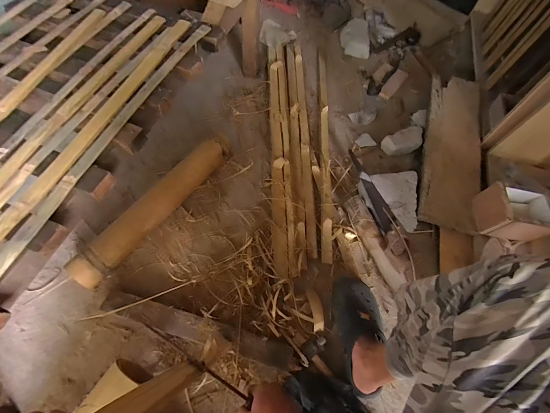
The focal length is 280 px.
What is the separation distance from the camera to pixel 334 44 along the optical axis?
1326 millimetres

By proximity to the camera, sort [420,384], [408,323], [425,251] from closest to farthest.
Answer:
[420,384]
[408,323]
[425,251]

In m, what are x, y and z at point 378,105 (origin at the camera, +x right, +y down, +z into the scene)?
(0.416, -0.407, 1.134)

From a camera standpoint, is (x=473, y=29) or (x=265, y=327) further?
(x=473, y=29)

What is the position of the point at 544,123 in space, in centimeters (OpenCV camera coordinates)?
(96.6, -29.5, 100.5)

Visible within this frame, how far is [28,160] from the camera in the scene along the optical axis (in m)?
0.586

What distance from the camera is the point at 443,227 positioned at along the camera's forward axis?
868 mm

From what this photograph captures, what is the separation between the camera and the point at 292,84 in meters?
1.163

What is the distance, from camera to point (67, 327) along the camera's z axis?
740 millimetres

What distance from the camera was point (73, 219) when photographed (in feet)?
1.983

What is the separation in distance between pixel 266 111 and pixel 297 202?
17.17 inches

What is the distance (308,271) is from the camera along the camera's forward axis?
0.822 m

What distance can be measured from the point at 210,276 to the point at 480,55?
1367 millimetres

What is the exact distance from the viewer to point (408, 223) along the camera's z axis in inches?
33.68

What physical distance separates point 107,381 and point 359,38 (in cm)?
147.1

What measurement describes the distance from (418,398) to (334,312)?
369 mm

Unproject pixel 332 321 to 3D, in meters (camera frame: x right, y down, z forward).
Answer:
(0.155, 0.312, 0.755)

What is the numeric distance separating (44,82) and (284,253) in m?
0.759

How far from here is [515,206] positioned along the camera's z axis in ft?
2.676

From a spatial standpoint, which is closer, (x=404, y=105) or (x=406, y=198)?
(x=406, y=198)

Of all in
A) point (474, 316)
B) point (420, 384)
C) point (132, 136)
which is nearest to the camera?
point (474, 316)

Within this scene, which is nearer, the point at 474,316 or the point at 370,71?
the point at 474,316

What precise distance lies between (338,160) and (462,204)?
1.352 feet
